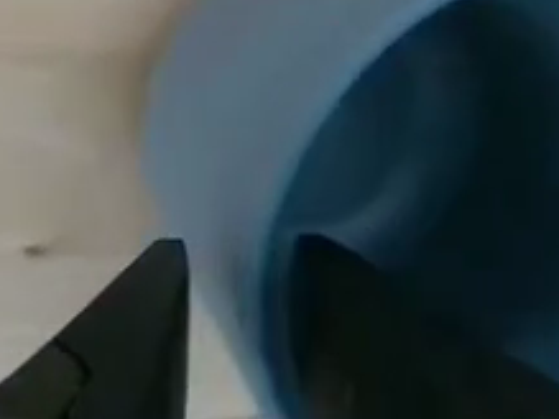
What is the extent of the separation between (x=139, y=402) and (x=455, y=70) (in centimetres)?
13.2

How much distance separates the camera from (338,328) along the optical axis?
8.4cm

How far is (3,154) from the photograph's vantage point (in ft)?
0.578

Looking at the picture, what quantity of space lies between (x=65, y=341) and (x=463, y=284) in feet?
0.381

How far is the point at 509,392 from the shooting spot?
0.229 ft

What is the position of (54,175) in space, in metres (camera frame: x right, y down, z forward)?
(-0.051, -0.008, 0.182)

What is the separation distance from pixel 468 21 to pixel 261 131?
0.258 feet

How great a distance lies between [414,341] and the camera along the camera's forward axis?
77 millimetres

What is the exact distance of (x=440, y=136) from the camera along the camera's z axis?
0.188 m

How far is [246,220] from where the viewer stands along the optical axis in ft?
0.337

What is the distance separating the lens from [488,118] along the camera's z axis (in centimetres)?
17.9

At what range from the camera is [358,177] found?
0.629ft

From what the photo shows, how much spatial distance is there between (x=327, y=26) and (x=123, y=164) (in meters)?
0.090

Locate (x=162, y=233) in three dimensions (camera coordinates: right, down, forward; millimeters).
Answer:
(-28, 6, 195)

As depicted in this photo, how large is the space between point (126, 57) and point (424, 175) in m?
0.071

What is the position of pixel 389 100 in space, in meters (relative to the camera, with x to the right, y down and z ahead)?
(0.023, -0.024, 0.186)

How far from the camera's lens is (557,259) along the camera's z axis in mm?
161
